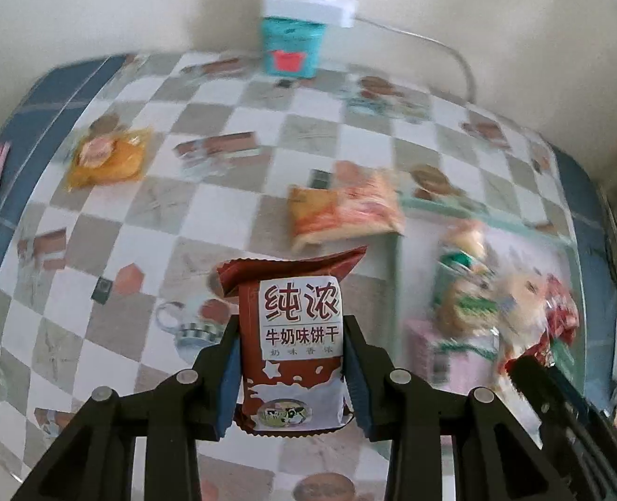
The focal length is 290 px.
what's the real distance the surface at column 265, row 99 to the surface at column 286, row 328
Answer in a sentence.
distance from the surface at column 265, row 99 to the surface at column 286, row 328 is roughly 32.5 centimeters
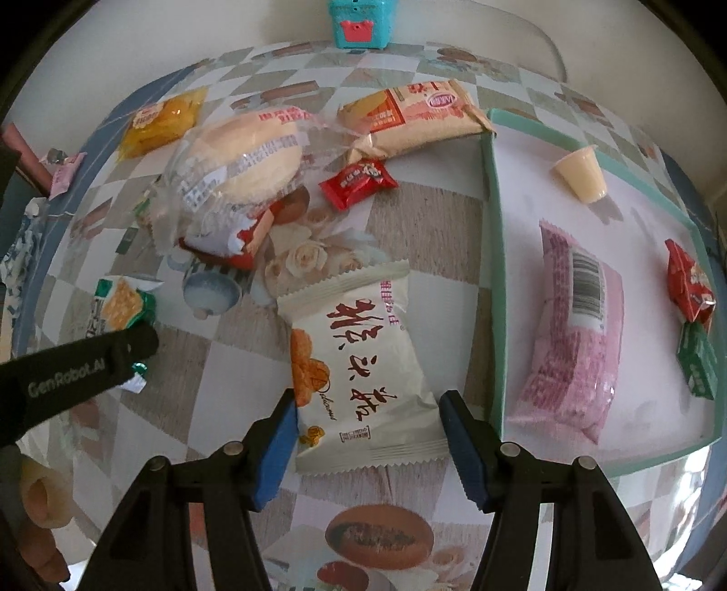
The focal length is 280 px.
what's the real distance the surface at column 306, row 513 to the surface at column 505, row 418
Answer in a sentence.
distance from the surface at column 306, row 513 to the surface at column 505, row 418 is roughly 10.8 centimeters
